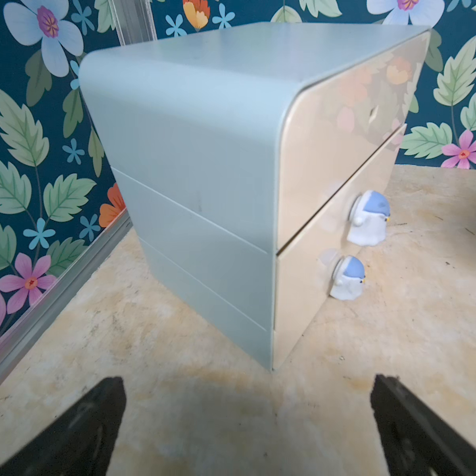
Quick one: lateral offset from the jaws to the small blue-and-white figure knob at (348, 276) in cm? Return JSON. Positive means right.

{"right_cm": 6.9}

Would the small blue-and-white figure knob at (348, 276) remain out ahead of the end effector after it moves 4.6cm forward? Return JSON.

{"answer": true}

